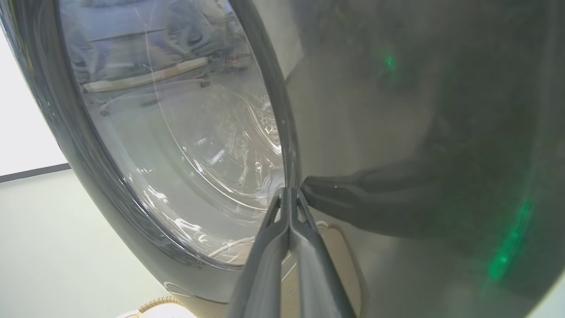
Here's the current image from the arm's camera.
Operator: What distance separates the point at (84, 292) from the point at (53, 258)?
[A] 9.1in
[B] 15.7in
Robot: A
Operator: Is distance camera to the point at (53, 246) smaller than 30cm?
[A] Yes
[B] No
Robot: B
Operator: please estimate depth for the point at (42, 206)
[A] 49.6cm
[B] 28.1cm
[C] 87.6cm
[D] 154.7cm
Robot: C
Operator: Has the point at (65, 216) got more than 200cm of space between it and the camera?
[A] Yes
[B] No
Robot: B
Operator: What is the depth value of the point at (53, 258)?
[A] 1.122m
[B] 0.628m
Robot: B
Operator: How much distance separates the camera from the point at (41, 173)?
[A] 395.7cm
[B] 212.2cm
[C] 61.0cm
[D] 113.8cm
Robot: D
